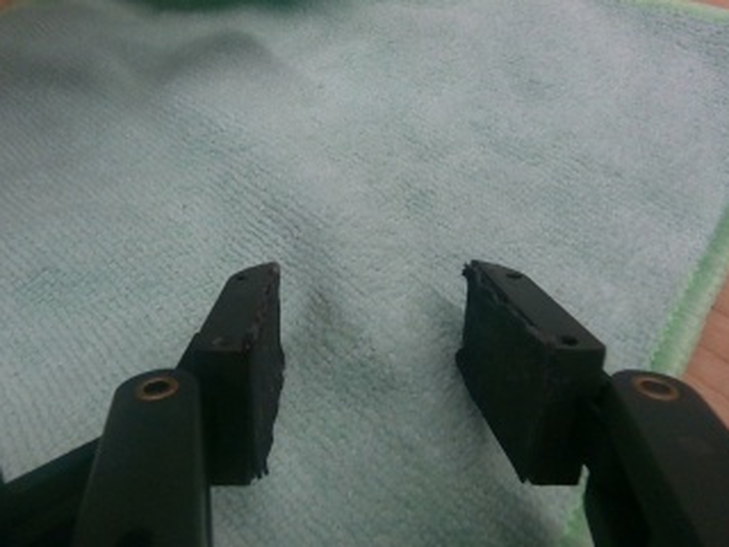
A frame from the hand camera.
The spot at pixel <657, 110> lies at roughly 15.7 cm from the camera.
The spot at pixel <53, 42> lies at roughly 18.0 cm from the camera.
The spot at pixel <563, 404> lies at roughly 7.0 cm from the camera.
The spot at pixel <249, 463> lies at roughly 7.1 cm from the camera.
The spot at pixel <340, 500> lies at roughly 9.7 cm from the camera.
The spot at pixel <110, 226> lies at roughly 13.2 cm from the camera.
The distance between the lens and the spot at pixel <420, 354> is 10.8 cm.
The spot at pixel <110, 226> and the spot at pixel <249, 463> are 9.1 cm apart.
